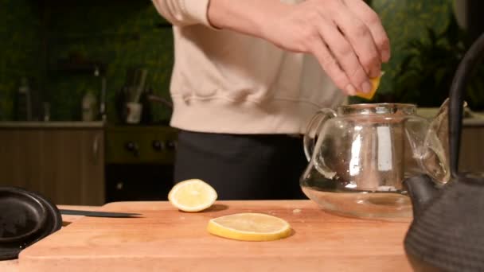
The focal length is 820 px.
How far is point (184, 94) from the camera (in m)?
1.101
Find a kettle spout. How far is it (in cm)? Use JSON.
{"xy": [419, 192], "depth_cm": 61.1}
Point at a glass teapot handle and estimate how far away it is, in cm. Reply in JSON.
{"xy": [315, 130], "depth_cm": 88.1}
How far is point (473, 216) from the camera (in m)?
0.557
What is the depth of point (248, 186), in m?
1.094
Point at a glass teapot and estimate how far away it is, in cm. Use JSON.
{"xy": [372, 157], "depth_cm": 80.8}
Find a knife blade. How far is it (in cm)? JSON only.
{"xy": [98, 213], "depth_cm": 81.9}
